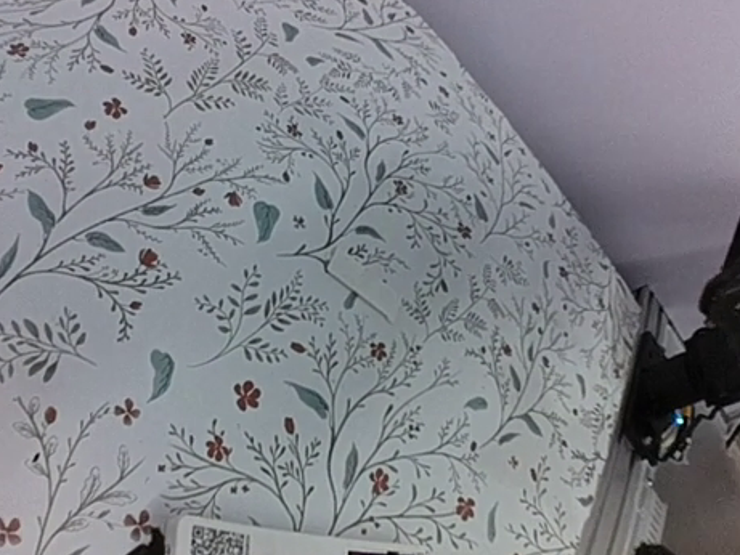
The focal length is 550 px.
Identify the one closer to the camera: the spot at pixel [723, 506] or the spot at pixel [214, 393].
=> the spot at pixel [214, 393]
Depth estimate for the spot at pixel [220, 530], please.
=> roughly 22.2cm
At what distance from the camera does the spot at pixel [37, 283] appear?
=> roughly 24.1cm
